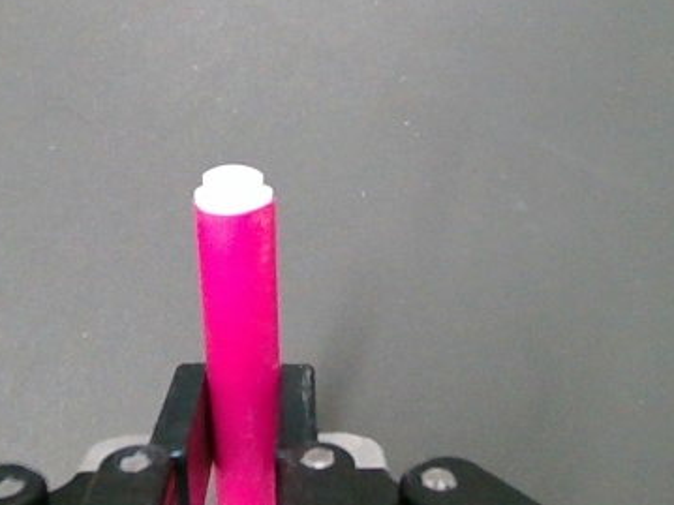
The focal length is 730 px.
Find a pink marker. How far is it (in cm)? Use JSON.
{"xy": [235, 203], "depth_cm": 12.2}
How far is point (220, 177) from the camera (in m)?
0.127
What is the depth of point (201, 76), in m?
0.375
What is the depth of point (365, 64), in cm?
39.7
